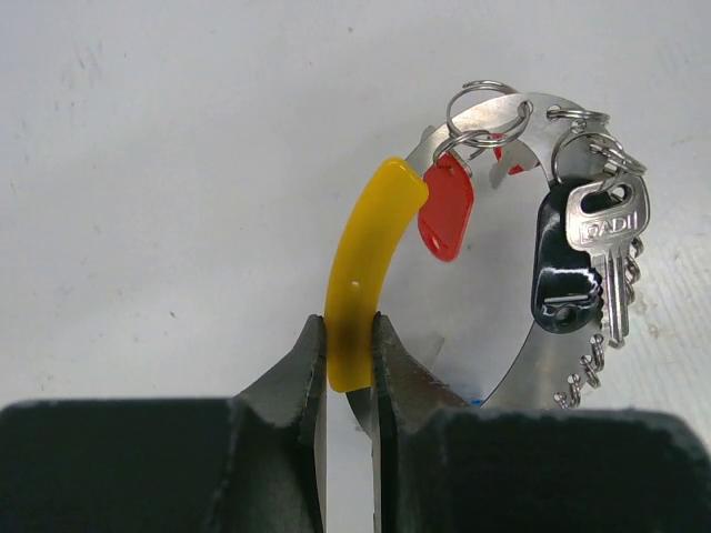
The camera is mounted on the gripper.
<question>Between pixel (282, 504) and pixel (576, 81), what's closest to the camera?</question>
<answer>Pixel (282, 504).</answer>
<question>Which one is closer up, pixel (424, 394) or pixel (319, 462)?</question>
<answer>Pixel (424, 394).</answer>
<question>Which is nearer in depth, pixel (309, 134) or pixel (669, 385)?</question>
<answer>Pixel (669, 385).</answer>
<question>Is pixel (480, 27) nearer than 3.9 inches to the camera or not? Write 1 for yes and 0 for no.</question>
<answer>0</answer>
